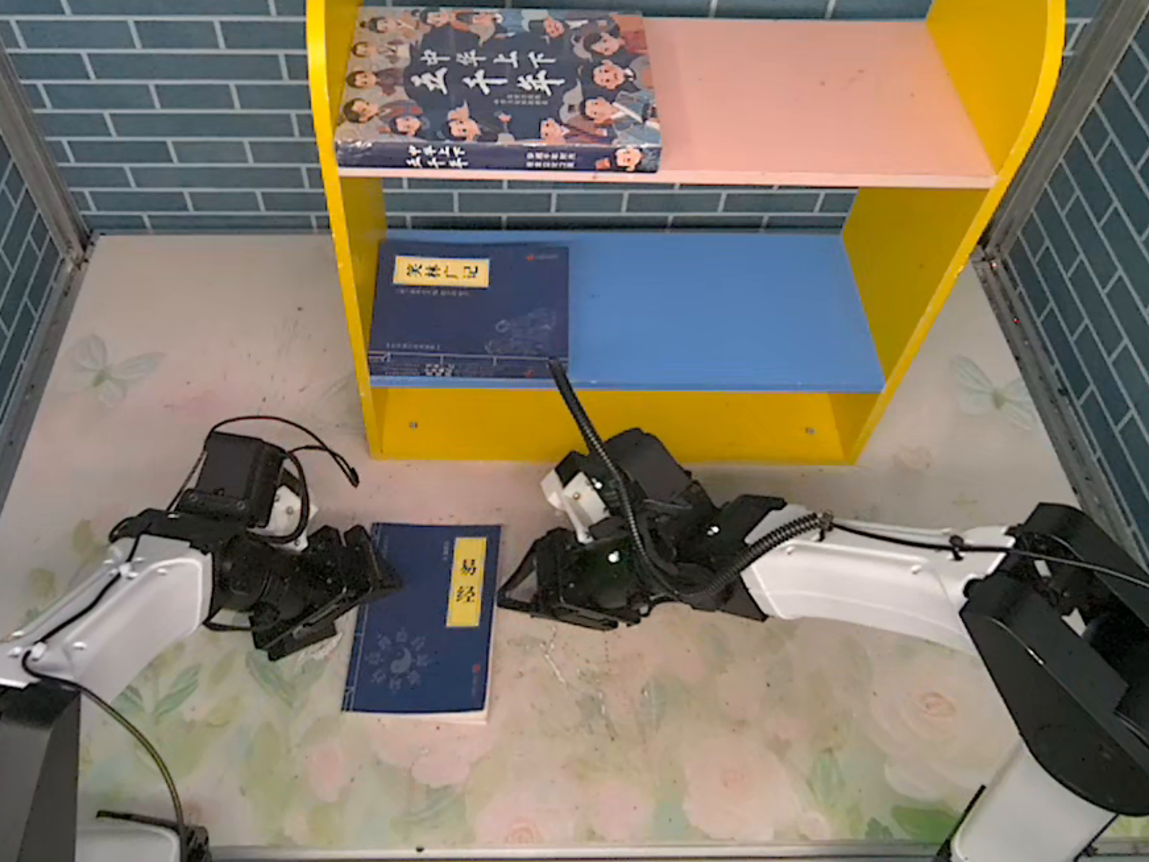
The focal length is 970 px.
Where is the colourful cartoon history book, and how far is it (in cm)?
(427, 88), 73.5 cm
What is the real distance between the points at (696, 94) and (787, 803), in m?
0.594
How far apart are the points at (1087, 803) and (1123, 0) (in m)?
0.846
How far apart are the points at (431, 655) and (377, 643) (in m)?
0.053
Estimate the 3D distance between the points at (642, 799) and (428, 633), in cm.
23.2
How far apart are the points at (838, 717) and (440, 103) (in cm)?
63.5
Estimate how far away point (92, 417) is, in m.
1.078
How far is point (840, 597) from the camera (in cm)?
59.7
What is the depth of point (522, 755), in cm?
83.8
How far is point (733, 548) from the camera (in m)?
0.656
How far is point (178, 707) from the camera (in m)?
0.866
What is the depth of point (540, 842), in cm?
79.8
